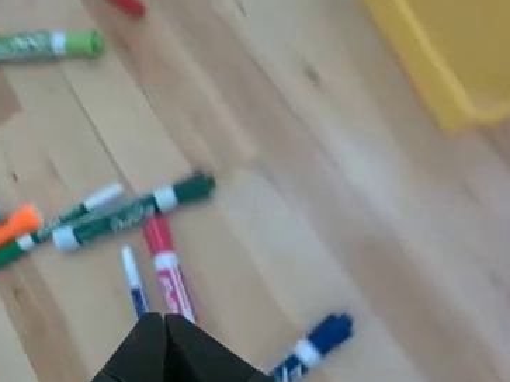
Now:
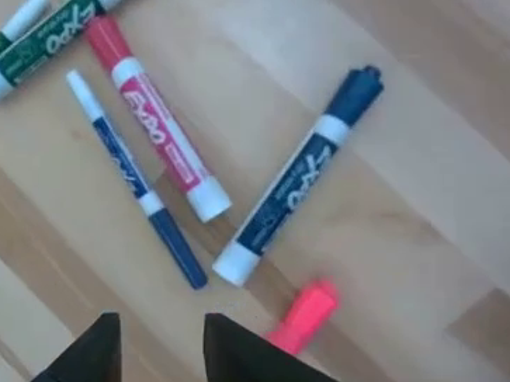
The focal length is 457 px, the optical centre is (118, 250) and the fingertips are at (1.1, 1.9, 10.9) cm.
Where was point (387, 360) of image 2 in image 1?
out of view
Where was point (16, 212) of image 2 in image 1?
[54, 336]
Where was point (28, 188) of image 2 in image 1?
[69, 321]
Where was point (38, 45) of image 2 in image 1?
[107, 223]
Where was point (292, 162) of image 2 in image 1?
[271, 368]
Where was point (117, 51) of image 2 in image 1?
[162, 244]
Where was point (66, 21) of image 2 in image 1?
[131, 213]
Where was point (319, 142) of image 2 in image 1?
[295, 361]
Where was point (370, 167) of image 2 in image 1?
out of view
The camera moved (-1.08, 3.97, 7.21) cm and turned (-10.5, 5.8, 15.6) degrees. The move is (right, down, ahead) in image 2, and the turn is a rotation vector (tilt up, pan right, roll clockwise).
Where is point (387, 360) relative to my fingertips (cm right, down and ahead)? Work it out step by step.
In image 1: out of view, so can't triangulate
Estimated depth ~ 23.1 cm
Right of the camera = (x - centre x) * depth / focal length = (387 - 118) * 23.1 / 457 = 13.6 cm
Down from the camera = (y - centre y) * depth / focal length = (360 - 250) * 23.1 / 457 = 5.6 cm
From the fingertips = (right, down, depth) - fingertips = (13.6, 5.6, 23.1) - (1.1, 1.9, 10.9) = (12.5, 3.7, 12.2) cm
Between the fingers? no
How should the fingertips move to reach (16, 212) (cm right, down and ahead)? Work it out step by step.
In image 1: (54, 336)
Lens distortion: small
With the camera's turn undone = (54, 336) rotated by (10.5, -5.8, -15.6) degrees = (23, 273)
Disparity in y = 273 - 212 = 61 px
Pixels from centre = 273 - 250 = 23 px
Depth = (focal length * move down - pixels from centre * move ahead) / disparity = (457 * 3.97 - 23 * 7.21) / 61 = (1814.29 - 165.83) / 61 = 1648.46 / 61 = 27.0 cm
Right of the camera = (x - centre x) * depth / focal length = (16 - 118) * 27.0 / 457 = -6.0 cm
Down from the camera = (y - centre y) * depth / focal length = (212 - 250) * 27.0 / 457 = -2.2 cm
From the fingertips = (right, down, depth) - fingertips = (-6.0, -2.2, 27.0) - (1.1, 1.9, 10.9) = (-7.1, -4.1, 16.1) cm
Between the fingers? no
